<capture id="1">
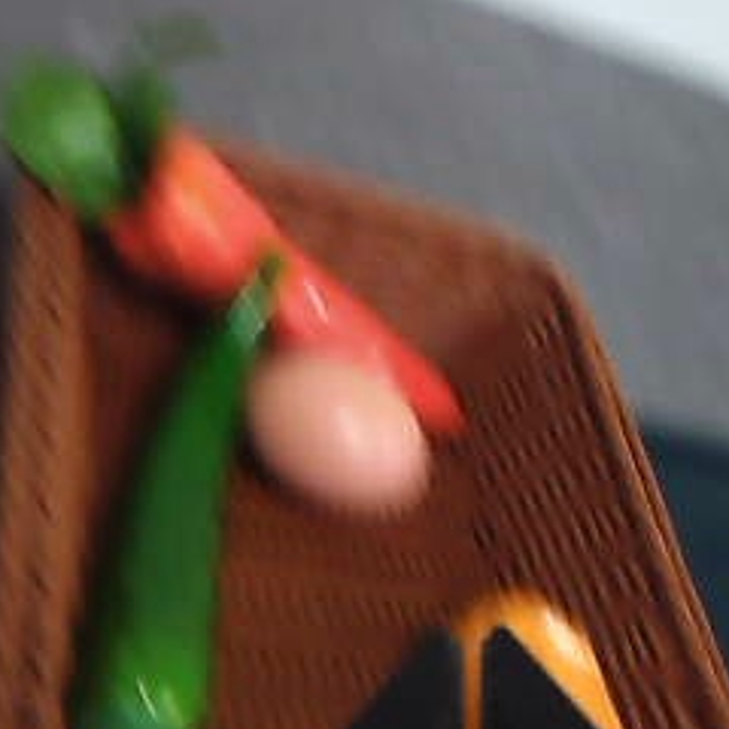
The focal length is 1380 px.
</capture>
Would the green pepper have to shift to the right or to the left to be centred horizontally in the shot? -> right
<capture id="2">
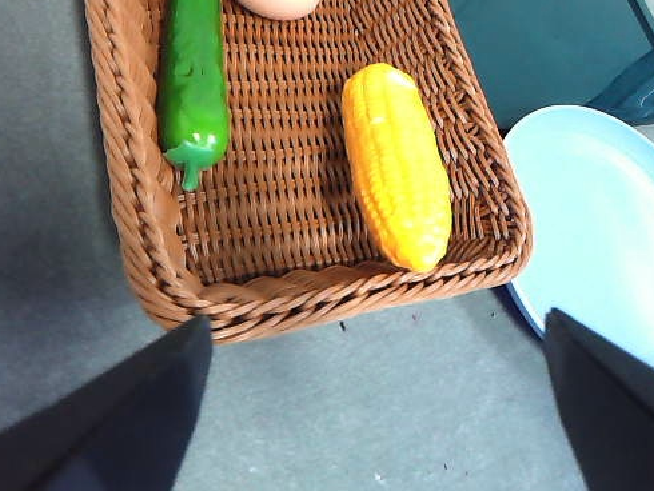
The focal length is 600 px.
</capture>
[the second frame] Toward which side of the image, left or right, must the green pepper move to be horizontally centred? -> right
